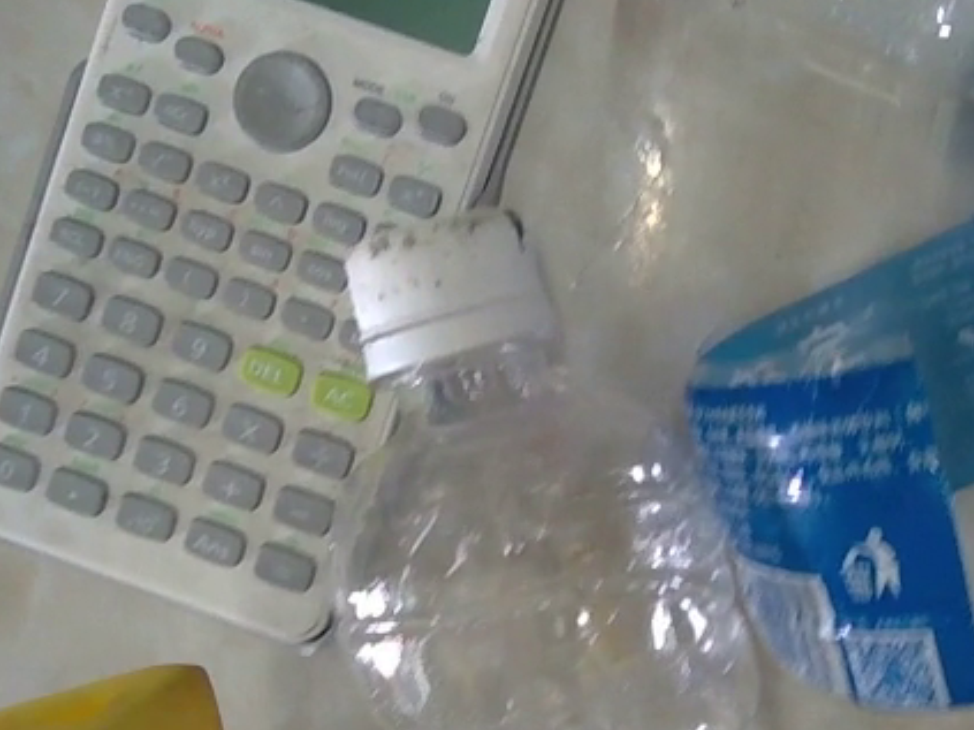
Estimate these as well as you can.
If the robot grabbed at the view's centre and missed the torn blue label located at (929, 454), on which side of the torn blue label located at (929, 454) did that attempt land, left or right? left
With equal real widths, which would appear wider in the image: the torn blue label located at (929, 454) or the flat grey calculator located at (215, 270)? the torn blue label
Would the flat grey calculator located at (215, 270) need a longer hook than the torn blue label located at (929, 454) to pull it in to the camera? yes
Measuring each object's horizontal distance from the right edge of the image, which is farther, the flat grey calculator located at (215, 270) or the torn blue label located at (929, 454)? the flat grey calculator
